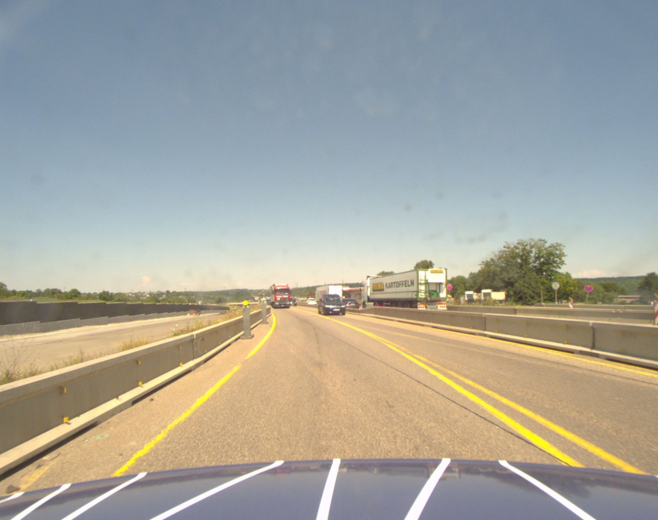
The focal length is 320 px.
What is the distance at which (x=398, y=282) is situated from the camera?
28.0 m

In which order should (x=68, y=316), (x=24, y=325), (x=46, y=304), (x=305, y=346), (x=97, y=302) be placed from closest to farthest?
(x=305, y=346) < (x=24, y=325) < (x=46, y=304) < (x=68, y=316) < (x=97, y=302)

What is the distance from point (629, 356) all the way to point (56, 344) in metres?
35.2

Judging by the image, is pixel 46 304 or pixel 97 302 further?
pixel 97 302

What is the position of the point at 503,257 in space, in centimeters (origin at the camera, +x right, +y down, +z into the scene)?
(3738, -28, 6850)

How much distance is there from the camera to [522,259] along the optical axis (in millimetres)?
68436

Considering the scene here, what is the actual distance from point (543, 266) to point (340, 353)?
7356 centimetres

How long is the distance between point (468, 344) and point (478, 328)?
1884mm

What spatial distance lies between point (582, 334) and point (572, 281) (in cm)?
7477

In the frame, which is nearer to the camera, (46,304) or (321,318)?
(321,318)

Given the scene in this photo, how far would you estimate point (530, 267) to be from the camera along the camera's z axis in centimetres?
6725

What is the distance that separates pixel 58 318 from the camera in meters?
51.7

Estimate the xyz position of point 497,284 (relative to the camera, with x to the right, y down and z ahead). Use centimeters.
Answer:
(3585, 527, 6763)

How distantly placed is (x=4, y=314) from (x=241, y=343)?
48.0 meters

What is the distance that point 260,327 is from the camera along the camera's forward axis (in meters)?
18.0

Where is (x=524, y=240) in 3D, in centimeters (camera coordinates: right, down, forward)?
(4328, -411, 7128)

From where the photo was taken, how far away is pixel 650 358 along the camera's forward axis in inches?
219

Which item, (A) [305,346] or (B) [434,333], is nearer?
(A) [305,346]

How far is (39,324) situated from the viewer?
47226 millimetres

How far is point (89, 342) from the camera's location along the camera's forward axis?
2758 cm

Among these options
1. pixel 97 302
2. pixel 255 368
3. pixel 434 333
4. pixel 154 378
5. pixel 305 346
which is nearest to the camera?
pixel 154 378

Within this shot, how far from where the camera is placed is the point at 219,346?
980 centimetres

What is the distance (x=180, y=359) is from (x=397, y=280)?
2333cm
